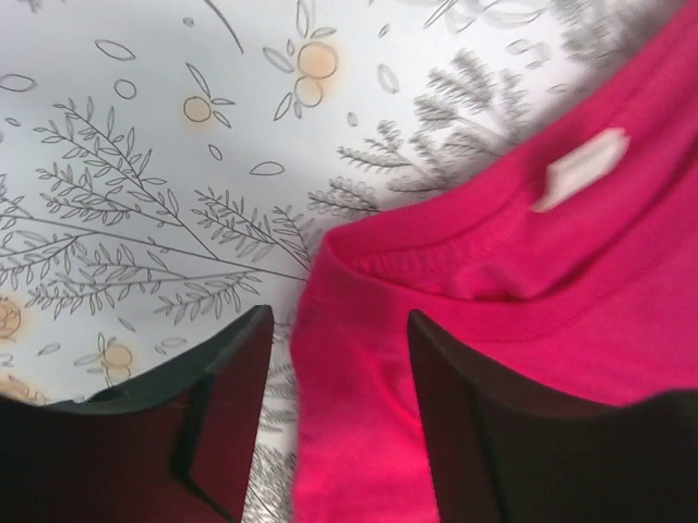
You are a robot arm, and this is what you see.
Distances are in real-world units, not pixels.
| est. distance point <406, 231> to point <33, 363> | 14.8cm |
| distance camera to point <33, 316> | 15.4cm |
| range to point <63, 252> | 14.8cm |
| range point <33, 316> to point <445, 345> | 14.6cm |
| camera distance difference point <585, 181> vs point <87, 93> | 2.1cm |
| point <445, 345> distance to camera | 10.5cm |
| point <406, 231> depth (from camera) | 15.6cm |
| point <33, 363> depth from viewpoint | 15.9cm |
